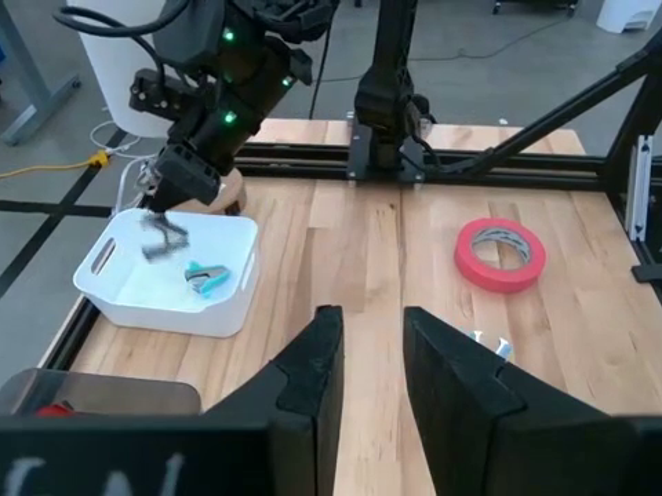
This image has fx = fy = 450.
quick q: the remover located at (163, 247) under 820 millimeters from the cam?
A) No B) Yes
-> B
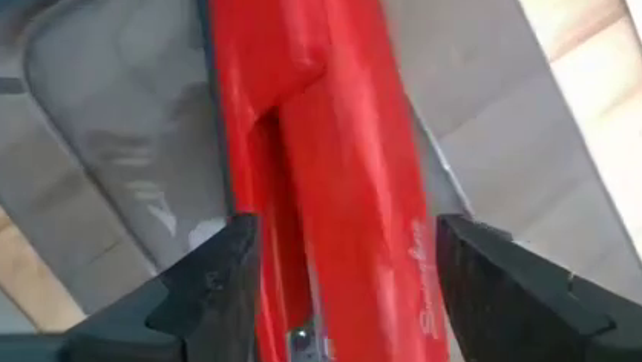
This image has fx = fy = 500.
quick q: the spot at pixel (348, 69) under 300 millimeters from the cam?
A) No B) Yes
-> B
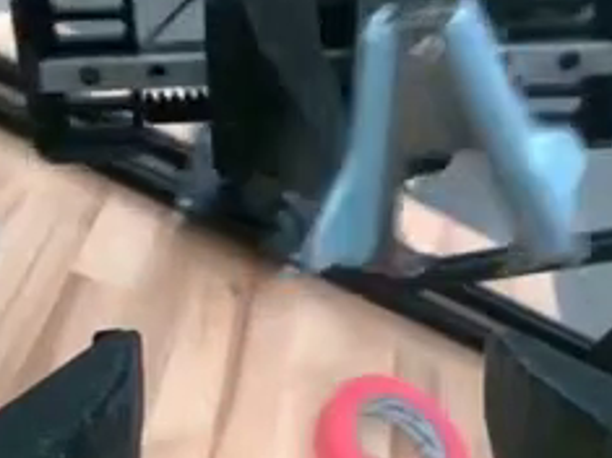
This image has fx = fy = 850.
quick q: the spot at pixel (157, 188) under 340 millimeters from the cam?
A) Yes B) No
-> B
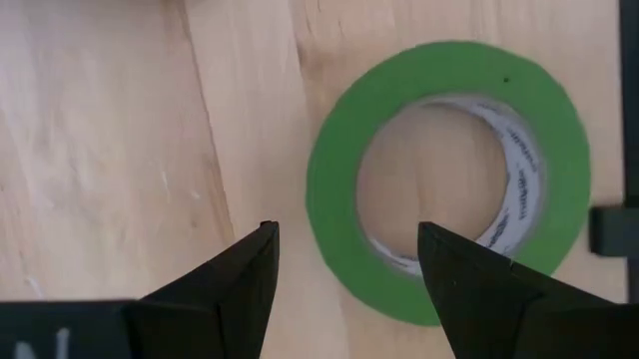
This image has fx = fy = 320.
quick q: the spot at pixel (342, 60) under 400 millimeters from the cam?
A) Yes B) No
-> A
